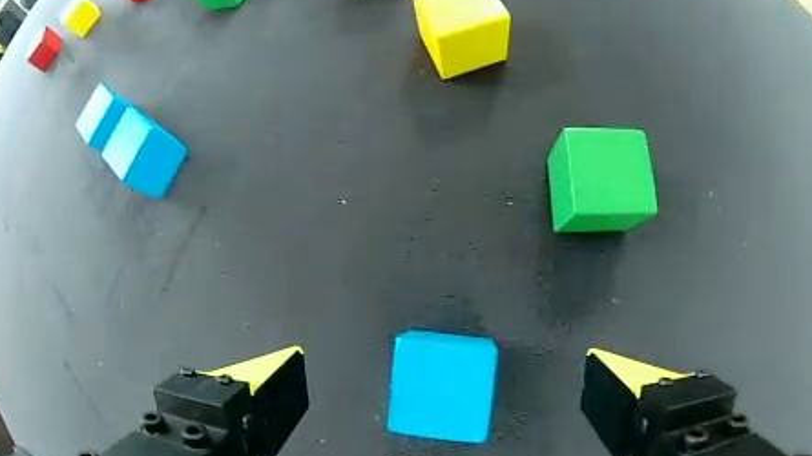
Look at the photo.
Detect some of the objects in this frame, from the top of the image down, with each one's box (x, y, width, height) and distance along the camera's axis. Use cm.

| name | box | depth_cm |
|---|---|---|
| blue cube | [102, 106, 86, 91] | 13.6 |
| green cube | [547, 128, 110, 104] | 11.7 |
| blue cube | [387, 330, 111, 113] | 10.6 |

